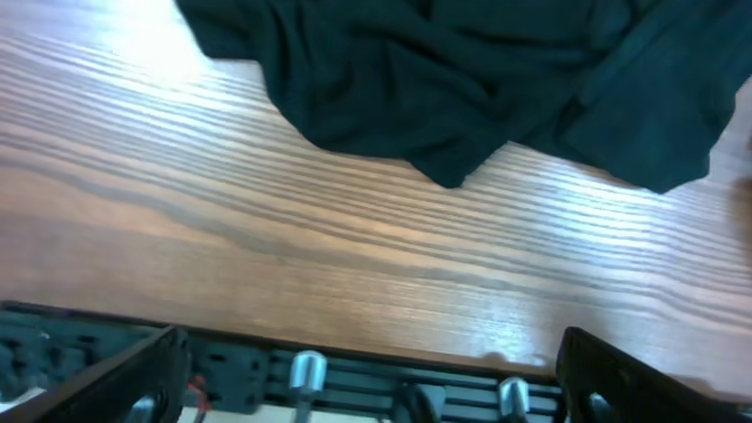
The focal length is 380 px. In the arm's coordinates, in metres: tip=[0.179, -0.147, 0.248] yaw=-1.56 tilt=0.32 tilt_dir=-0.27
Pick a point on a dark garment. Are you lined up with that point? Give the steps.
Dark garment: at (414, 80)
Going straight down, the gripper lands at: (350, 205)
Offset right in the image ≈ 0.049 m
Offset up in the image ≈ 0.105 m
Image right, in the arm's axes = (cos(yaw), sin(yaw)) = (cos(-1.56), sin(-1.56)) = (0.011, -1.000)
Image up, in the arm's axes = (-sin(yaw), cos(yaw)) = (1.000, 0.011)
Move = offset right × image right + offset up × image up = 0.049 × (0.011, -1.000) + 0.105 × (1.000, 0.011) = (0.106, -0.048) m
Target = tip + move = (0.179, -0.147) + (0.106, -0.048) = (0.285, -0.195) m
Length of the move = √(0.106² + (-0.048)²) = 0.116 m
Lined up (within 0.02 m)? 0.116 ≥ 0.02, so no
